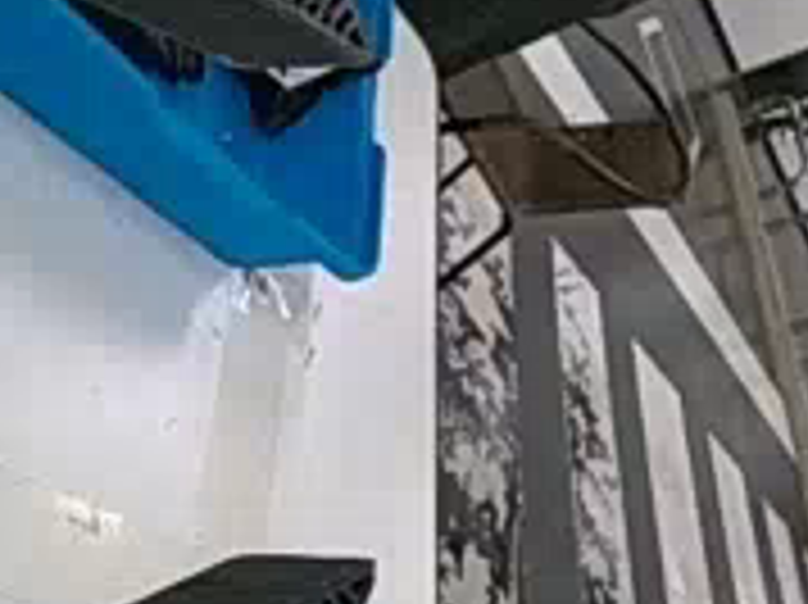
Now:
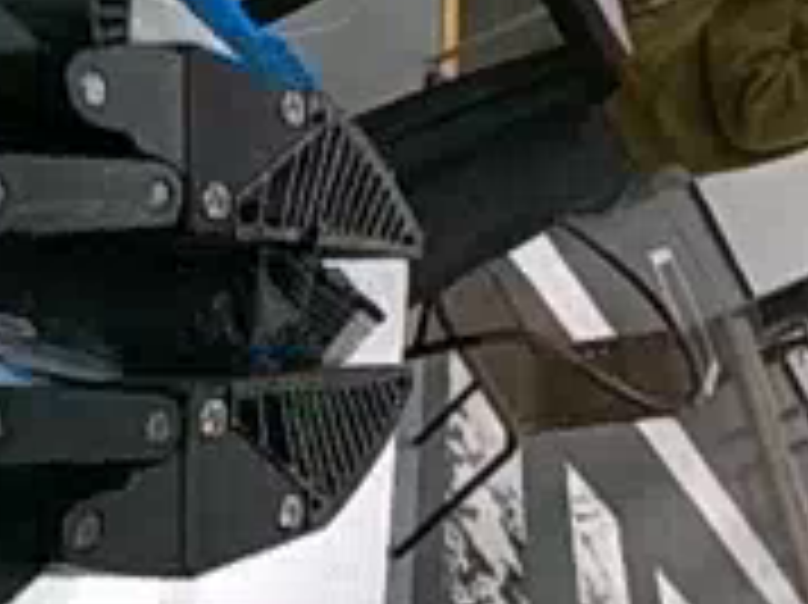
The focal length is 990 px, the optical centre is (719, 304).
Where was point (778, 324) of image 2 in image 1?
[762, 101]
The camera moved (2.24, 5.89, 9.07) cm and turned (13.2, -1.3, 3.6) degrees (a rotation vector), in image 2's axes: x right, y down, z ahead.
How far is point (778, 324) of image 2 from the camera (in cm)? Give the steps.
Same point in image 1: (762, 101)
Lens distortion: small
Corrected for the turn = (762, 101) rotated by (-13.2, 1.3, -3.6) degrees = (778, 329)
Shift in y = 329 - 324 = 5 px, too small to triangulate
Estimated depth ≈ 885.1 cm
